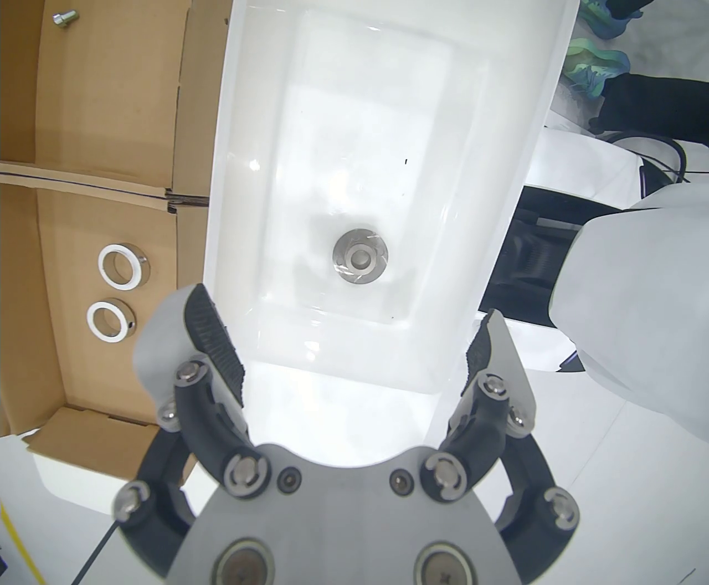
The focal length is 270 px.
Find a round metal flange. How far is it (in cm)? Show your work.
Location: (360, 255)
Endpoints: (332, 256), (388, 256)
Apparent size = 388 − 332 = 56 px
True size ≈ 5.5 cm
Depth = focal length × true size / apparent size = 270 × 5.5 / 56 = 26.5 cm
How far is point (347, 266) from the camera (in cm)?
25.6
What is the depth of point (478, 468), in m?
0.07
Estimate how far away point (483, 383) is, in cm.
8.3
